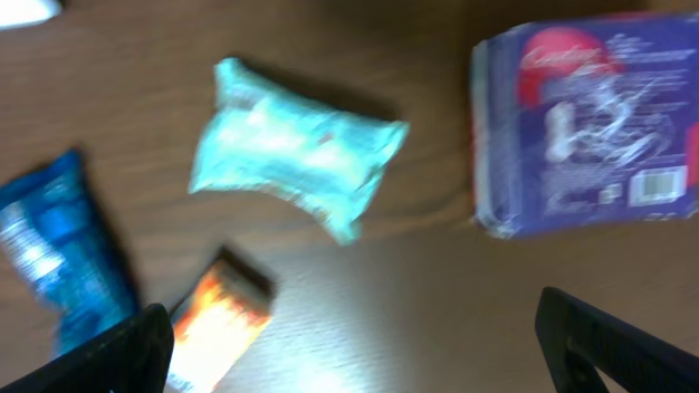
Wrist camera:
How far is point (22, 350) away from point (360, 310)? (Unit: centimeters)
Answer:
24 cm.
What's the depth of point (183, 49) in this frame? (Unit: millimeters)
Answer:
242 mm.
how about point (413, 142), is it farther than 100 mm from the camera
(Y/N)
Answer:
Y.
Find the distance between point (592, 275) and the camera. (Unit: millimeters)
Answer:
282 mm.
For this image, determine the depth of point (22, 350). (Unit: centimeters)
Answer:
25 cm.
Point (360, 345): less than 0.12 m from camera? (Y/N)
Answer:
N.
